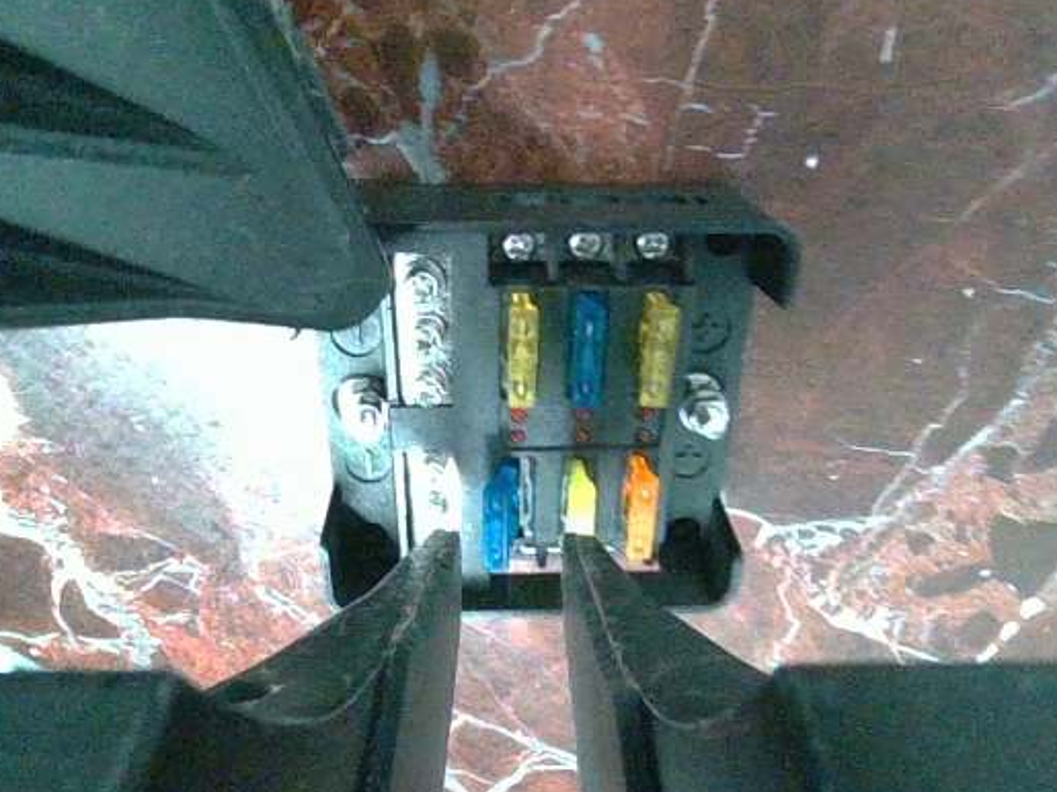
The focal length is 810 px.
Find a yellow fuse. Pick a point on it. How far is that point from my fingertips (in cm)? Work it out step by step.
Where the fingertips would meet: at (485, 545), depth: about 14.9 cm
Yellow fuse: at (659, 329), depth: about 14.2 cm
Ahead = object depth - fingertip depth = 14.2 - 14.9 = -0.7 cm
Right of the fingertips: about 3.1 cm
Down from the fingertips: about -3.9 cm
Total distance = sqrt(ahead^2 + right^2 + down^2) = sqrt((-0.7)^2 + 3.1^2 + (-3.9)^2) = 5.0 cm
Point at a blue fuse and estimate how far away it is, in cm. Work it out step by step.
Pixel: (590, 308)
Edge pixels: (585, 407), (591, 292)
Size in pixels = sqrt((591 - 585)^2 + (407 - 292)^2) = 115 px
True size: about 2.1 cm
Depth = focal length * true size / size in pixels = 810 * 2.1 / 115 = 14.8 cm
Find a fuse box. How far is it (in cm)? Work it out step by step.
Pixel: (536, 390)
Edge pixels: (558, 189), (558, 606)
Size in pixels = 606 - 189 = 417 px
True size: about 8.7 cm
Depth = focal length * true size / size in pixels = 810 * 8.7 / 417 = 16.9 cm
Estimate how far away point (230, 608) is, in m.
0.21
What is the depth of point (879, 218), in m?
0.17
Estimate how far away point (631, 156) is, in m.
0.16
